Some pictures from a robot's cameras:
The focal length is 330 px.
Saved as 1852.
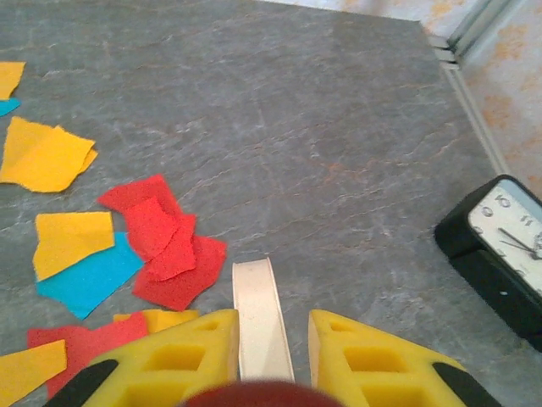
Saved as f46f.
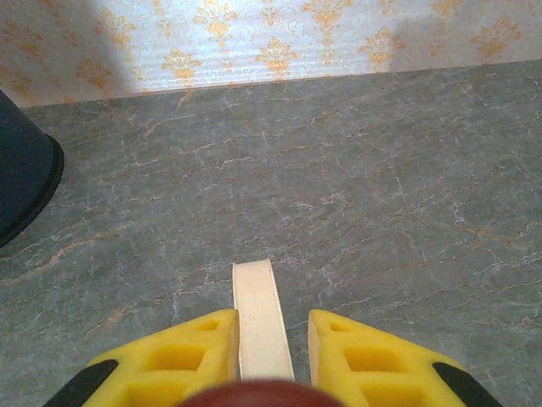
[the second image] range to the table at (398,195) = 0.35 m
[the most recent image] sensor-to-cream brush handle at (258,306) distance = 0.16 m
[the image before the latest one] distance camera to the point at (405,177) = 0.35 m
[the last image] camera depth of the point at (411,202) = 0.34 m
